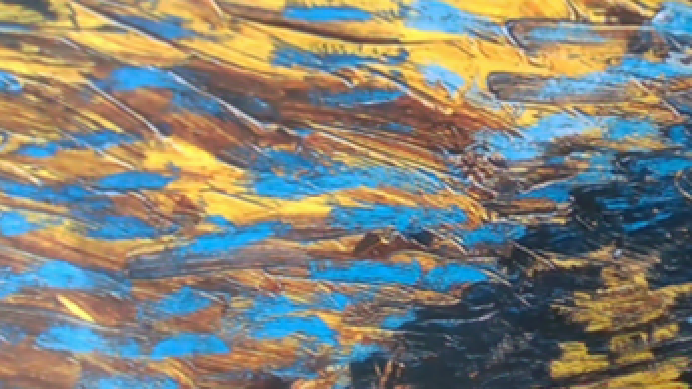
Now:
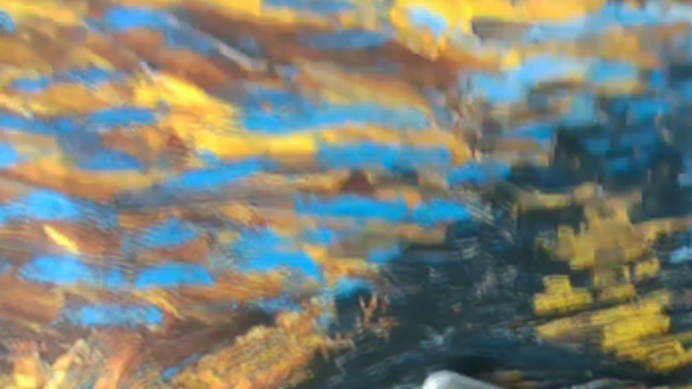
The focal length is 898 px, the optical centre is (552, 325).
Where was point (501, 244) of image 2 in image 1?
[517, 310]
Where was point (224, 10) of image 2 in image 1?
[232, 67]
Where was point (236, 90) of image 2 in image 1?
[246, 152]
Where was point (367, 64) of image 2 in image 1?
[380, 123]
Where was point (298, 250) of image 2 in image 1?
[312, 317]
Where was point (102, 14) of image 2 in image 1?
[108, 73]
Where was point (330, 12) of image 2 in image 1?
[340, 68]
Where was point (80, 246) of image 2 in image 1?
[94, 315]
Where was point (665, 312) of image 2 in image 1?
[683, 378]
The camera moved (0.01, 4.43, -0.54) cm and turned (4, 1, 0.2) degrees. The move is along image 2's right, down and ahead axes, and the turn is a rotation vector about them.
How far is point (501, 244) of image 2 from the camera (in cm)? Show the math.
Match in image 1: (517, 310)
Lens distortion: small
Corrected for the turn = (517, 310) rotated by (-4, -1, -0.2) degrees = (501, 373)
Shift in y = 373 - 244 = 129 px
Pixels from centre = 373 - 325 = 48 px
Depth = (focal length × move down - pixels from centre × move ahead) / shift = (898 × 4.43 - 48 × (-0.54)) / 129 = (3978.14 - (-25.92)) / 129 = 4004.06 / 129 = 31.0 cm
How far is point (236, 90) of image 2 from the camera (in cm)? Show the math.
Match in image 1: (246, 152)
Lens distortion: small
Corrected for the turn = (246, 152) rotated by (-4, -1, -0.2) degrees = (231, 216)
Shift in y = 216 - 90 = 126 px
Pixels from centre = 216 - 325 = -109 px
Depth = (focal length × move down - pixels from centre × move ahead) / shift = (898 × 4.43 - (-109) × (-0.54)) / 126 = (3978.14 - 58.86) / 126 = 3919.28 / 126 = 31.1 cm
